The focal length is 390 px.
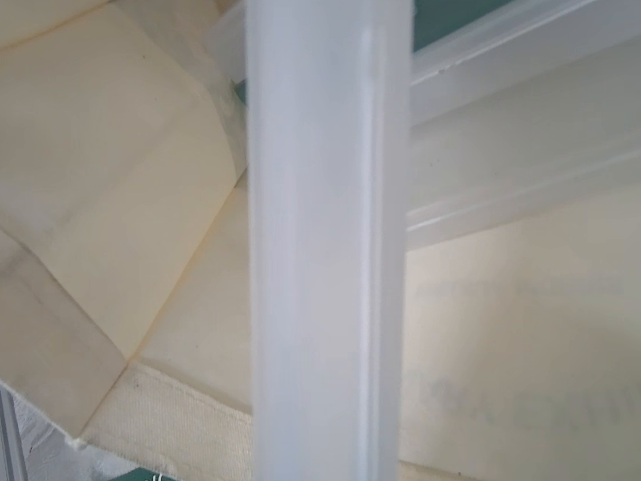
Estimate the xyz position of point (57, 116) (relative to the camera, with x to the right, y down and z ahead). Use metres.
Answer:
(-0.091, -0.040, 0.142)

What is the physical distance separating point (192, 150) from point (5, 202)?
79mm

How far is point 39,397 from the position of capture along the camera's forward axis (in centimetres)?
12.0

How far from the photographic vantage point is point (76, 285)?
131 mm

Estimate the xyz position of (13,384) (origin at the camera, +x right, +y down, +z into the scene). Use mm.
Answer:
(-90, 40, 114)

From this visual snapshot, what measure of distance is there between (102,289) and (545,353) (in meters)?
0.160

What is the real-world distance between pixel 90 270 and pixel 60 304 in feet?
0.046

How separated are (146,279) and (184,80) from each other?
0.094 m

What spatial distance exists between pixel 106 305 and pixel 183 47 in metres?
0.125

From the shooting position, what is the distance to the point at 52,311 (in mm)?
124

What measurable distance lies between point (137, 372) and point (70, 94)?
0.098 m

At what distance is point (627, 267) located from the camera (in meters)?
0.126

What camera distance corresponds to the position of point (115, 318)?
0.141 m

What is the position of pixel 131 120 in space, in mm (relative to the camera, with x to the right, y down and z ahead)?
(-76, -45, 163)

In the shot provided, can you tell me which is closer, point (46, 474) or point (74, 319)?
point (74, 319)

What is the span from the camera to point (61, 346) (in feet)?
0.412

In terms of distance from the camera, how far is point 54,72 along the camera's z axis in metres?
0.148

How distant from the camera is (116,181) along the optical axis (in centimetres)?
14.9

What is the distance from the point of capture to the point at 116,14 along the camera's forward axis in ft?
0.586
